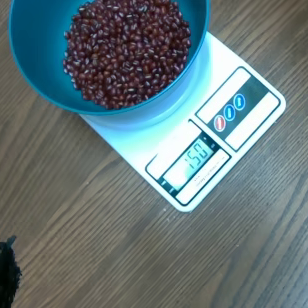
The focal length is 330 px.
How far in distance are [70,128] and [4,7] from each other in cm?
18.1

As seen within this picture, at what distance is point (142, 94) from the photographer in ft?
0.983

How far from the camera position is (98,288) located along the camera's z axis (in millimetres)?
338

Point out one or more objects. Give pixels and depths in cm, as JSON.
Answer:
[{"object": "display", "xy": [194, 156], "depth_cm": 31.8}, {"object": "bowl", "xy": [35, 58], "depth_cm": 29.5}, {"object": "beans", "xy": [124, 43], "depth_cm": 30.6}, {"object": "scale", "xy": [257, 82], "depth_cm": 31.3}]

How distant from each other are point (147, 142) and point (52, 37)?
5.42 inches

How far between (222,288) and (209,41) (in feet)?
0.808

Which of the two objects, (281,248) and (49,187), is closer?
(281,248)

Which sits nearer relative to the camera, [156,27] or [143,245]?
[156,27]

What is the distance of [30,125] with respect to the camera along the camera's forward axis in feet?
1.240

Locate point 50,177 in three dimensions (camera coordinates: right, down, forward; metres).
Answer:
(-0.112, 0.026, 0.365)

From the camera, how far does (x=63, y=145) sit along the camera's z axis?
36.6cm

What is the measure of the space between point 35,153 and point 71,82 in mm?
100

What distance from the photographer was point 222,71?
31.9cm

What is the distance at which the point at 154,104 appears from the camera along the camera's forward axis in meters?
0.292

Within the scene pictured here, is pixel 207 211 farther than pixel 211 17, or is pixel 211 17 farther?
pixel 211 17

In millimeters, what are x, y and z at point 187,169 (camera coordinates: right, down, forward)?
(33, 15, 318)

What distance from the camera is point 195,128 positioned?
319 mm

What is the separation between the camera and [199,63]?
1.044 feet
